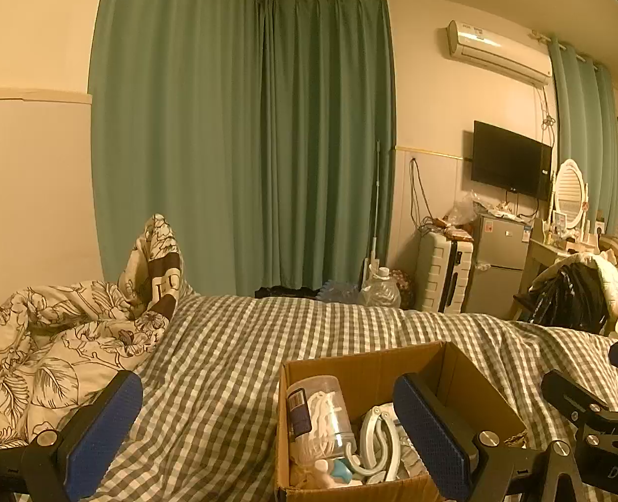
Q1. is the point at (x=60, y=256) closer than 1 m to the camera
True or false?
A1. true

Q2. Where in the image do you see the gray-and-white checked sheet, and how far from the camera (in metres)? Write 'skip' for anything that's not in the picture.
A2. (x=230, y=345), 0.49 m

Q3. what depth is the floral quilt at
Roughly is fine. Write 'skip' for anything that's not in the picture.
A3. 0.30 m

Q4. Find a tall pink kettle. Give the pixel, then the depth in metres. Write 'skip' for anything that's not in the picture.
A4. skip

Q5. What is the true 3D distance from the point at (x=132, y=405) to the open cardboard box seen at (x=358, y=498)? Roughly is fine. Write 'skip' for anything that's not in the picture.
A5. 0.17 m

Q6. How far is the point at (x=285, y=247) from me, looking through this camera? Roughly is fine.
A6. 2.31 m

Q7. What depth would a depth sensor at the camera report for the wall-mounted television? Roughly is fine. Write 'skip' for anything that's not in the picture.
A7. 1.79 m

